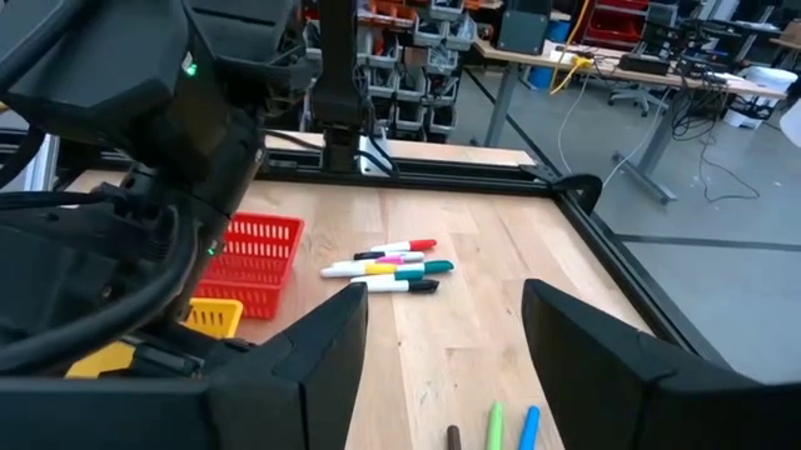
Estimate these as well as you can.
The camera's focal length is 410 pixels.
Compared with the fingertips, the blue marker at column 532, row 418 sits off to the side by 10 cm to the right.
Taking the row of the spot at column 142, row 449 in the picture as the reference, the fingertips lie above it.
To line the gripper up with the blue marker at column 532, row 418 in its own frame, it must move 22 cm down.
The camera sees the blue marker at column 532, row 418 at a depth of 35 cm.
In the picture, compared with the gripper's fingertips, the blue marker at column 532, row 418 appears lower.
